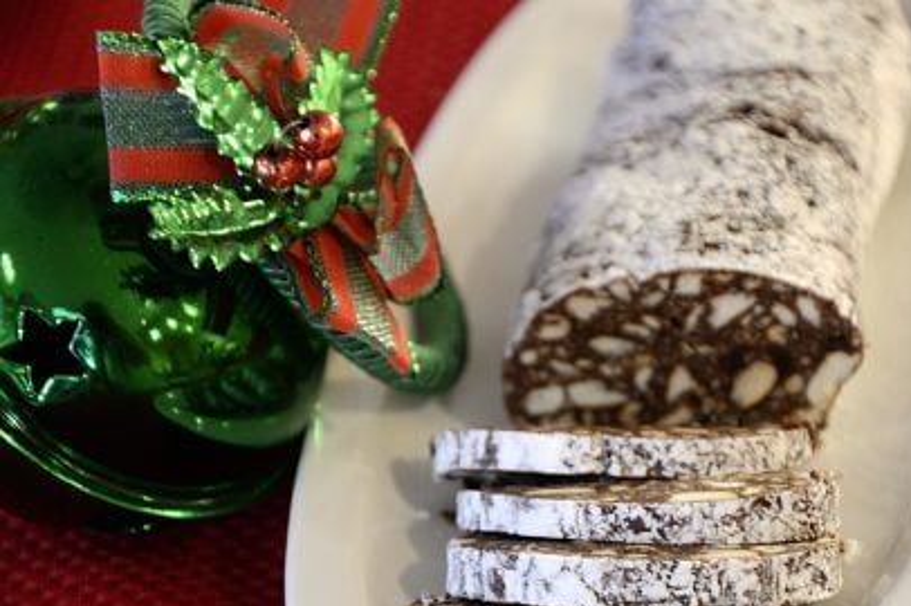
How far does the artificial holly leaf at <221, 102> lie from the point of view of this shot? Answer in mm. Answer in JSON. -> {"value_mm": 356}
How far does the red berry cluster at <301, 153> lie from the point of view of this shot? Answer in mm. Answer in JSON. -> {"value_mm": 362}
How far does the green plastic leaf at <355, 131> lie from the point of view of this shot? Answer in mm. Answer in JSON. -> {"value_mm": 374}
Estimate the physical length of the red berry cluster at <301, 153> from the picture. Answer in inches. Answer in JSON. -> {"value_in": 0.7}
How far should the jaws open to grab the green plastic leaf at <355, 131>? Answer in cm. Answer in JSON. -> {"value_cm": 1.3}
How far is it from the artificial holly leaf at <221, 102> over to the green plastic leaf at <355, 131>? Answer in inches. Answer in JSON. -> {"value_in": 1.1}
